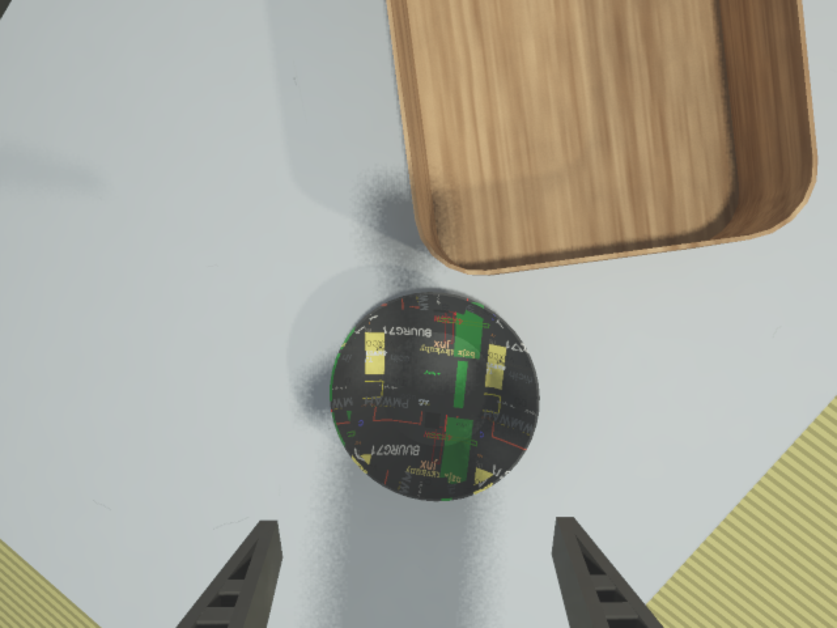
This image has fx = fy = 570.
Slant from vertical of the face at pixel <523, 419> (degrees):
42 degrees
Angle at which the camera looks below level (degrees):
81 degrees
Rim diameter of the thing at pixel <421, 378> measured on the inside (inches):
5 in
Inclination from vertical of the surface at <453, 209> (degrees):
90 degrees
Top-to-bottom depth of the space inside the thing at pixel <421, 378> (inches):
1 in
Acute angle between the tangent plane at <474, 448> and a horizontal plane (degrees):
43 degrees
